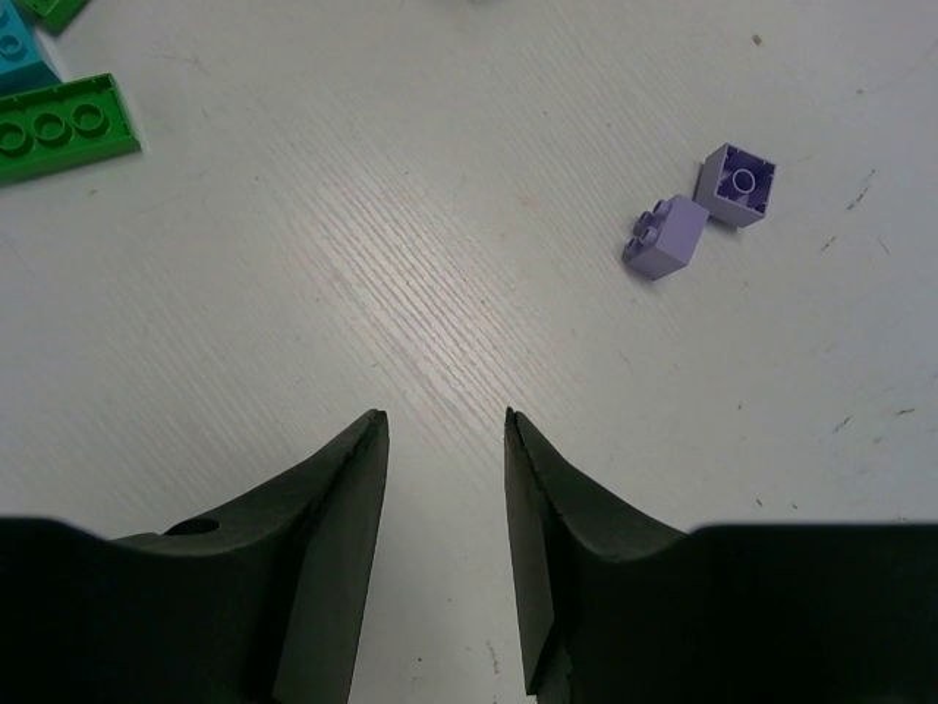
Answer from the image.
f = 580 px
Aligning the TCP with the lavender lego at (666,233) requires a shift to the right.
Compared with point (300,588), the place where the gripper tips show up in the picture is higher.
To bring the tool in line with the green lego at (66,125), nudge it left.
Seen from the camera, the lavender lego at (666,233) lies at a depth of 277 millimeters.
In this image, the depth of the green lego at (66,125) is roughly 250 millimeters.
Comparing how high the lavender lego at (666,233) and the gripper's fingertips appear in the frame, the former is higher.
